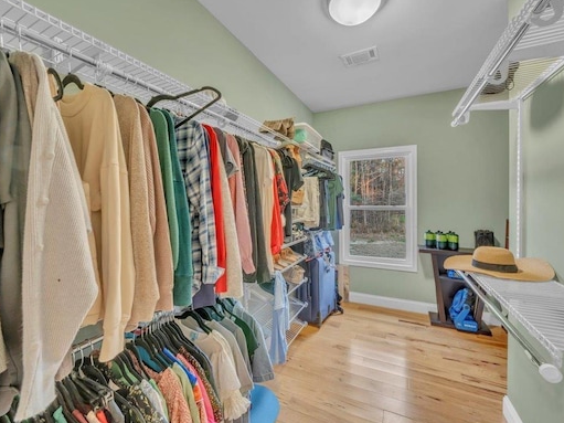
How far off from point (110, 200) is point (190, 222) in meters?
0.25

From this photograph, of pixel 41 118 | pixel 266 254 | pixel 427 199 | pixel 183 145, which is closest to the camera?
pixel 41 118

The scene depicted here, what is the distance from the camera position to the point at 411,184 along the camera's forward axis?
3.17m

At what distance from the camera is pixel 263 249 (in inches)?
47.3

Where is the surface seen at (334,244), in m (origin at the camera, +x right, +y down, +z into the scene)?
(0.79, 0.47, 3.66)

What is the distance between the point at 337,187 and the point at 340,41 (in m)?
1.47

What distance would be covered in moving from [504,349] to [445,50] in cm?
279

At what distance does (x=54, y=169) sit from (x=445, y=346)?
3.03 metres

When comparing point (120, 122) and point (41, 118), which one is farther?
point (120, 122)

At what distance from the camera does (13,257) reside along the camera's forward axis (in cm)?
50

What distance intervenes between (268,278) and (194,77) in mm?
1390

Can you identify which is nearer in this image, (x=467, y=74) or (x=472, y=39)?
(x=472, y=39)

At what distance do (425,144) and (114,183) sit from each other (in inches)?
133

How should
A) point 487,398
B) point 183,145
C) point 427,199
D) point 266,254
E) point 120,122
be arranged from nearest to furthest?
point 120,122
point 183,145
point 266,254
point 487,398
point 427,199

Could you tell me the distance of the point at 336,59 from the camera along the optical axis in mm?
2304

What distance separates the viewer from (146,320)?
72 cm

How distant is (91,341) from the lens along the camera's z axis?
81 centimetres

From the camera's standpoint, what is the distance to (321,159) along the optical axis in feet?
9.08

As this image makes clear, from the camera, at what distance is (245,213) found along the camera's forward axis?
1.11 m

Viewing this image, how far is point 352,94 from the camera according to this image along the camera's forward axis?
3.05 meters

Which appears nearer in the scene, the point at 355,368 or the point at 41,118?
the point at 41,118

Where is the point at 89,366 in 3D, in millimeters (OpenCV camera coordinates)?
(-667, 537, 927)

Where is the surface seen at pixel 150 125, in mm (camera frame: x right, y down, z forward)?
(-397, -265, 774)
